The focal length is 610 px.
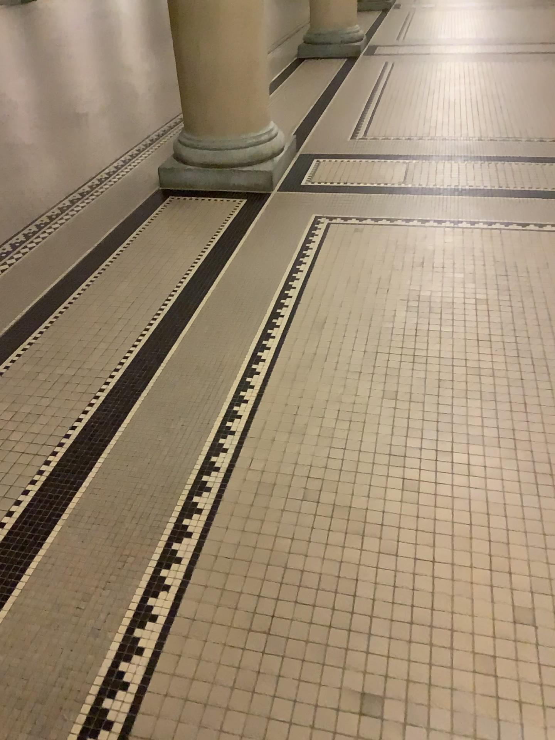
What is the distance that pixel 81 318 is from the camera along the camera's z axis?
2605 mm

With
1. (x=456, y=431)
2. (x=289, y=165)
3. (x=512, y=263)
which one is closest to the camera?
(x=456, y=431)

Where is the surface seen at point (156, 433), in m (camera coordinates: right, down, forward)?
(-0.38, 0.23, 1.96)

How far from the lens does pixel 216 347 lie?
2.35m

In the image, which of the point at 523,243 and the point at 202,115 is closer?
the point at 523,243

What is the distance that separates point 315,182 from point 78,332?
75.7 inches

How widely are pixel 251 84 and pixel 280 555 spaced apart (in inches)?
114

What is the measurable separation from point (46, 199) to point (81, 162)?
2.72 ft

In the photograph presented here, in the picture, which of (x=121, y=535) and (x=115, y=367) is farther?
(x=115, y=367)

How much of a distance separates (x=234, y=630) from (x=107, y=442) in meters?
0.78

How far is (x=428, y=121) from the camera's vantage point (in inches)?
187

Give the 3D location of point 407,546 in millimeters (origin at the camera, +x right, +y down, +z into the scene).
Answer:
(333, 467, 1556)

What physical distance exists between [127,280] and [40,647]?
1806 millimetres

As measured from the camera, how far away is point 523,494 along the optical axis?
1.67 meters

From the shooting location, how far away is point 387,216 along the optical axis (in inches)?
130

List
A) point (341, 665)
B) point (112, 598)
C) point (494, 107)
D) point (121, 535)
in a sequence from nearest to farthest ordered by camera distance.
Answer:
point (341, 665) → point (112, 598) → point (121, 535) → point (494, 107)

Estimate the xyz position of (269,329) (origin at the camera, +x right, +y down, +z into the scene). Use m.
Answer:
(-0.03, -0.13, 2.44)

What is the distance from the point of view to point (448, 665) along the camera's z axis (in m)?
1.30

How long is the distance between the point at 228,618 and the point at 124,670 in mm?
247

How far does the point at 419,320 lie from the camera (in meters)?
2.43

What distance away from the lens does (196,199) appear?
3.71 metres

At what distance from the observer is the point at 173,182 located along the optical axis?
12.4ft
